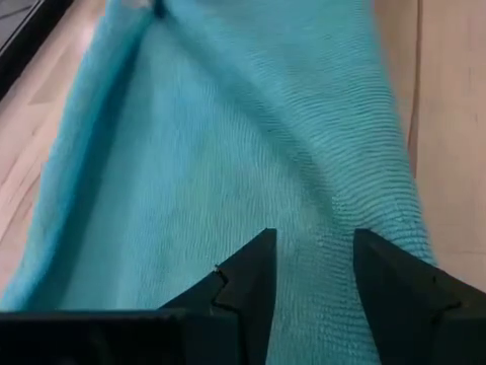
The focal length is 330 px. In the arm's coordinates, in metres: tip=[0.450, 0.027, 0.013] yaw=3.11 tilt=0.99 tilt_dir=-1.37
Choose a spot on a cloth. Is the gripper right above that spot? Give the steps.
Cloth: at (313, 252)
Where the gripper would land: (319, 246)
Error right in the image ≈ -0.002 m
Error up in the image ≈ -0.002 m
Image right, in the arm's axes = (cos(yaw), sin(yaw)) = (cos(3.11), sin(3.11)) = (-1.000, 0.032)
Image up, in the arm's axes = (-sin(yaw), cos(yaw)) = (-0.032, -1.000)
Move = error right × image right + error up × image up = -0.002 × (-1.000, 0.032) + (-0.002) × (-0.032, -1.000) = (0.002, 0.002) m
Target = tip + move = (0.450, 0.027) + (0.002, 0.002) = (0.452, 0.029) m
Distance to move = √(0.002² + 0.002²) = 0.003 m
Lined up (within 0.02 m)? 0.003 < 0.02, so yes
